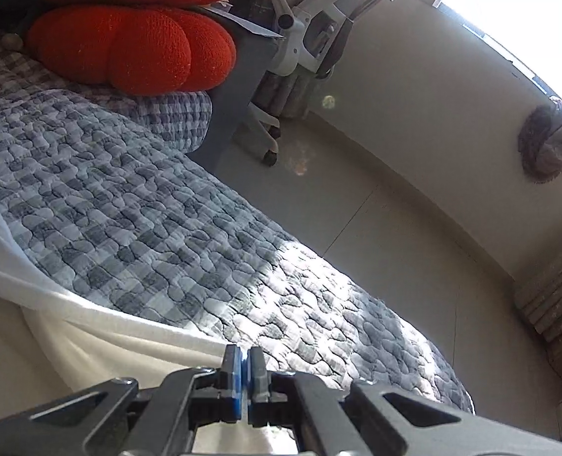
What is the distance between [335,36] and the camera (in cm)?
124.9

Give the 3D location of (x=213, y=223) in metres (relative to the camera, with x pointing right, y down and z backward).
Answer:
(-0.064, -0.004, -0.348)

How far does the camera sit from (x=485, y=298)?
172.6 centimetres

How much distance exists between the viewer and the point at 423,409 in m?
0.072

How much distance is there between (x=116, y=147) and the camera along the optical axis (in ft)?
1.199

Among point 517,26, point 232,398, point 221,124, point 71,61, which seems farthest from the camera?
point 517,26

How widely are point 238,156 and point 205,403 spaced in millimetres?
1431

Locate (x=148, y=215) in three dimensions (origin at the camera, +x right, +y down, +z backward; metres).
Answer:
(-0.117, -0.012, -0.314)

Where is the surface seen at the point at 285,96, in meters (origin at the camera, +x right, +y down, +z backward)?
(0.037, -0.722, -1.944)

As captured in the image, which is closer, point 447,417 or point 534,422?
point 447,417

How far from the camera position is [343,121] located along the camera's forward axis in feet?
7.085

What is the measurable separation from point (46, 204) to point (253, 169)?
1192 millimetres

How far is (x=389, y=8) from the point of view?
1.817 meters

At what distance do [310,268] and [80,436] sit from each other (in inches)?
12.80

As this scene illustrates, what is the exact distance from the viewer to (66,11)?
17.04 inches

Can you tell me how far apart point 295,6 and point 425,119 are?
1167mm

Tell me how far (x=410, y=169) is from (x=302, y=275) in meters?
1.932

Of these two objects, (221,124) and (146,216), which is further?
(221,124)

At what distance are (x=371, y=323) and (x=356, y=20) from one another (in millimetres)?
1404

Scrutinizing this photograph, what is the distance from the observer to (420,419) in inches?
2.77

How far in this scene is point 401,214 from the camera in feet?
6.238

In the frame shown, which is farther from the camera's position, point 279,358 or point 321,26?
point 321,26

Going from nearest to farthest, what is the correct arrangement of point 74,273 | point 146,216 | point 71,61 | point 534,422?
point 74,273, point 146,216, point 71,61, point 534,422
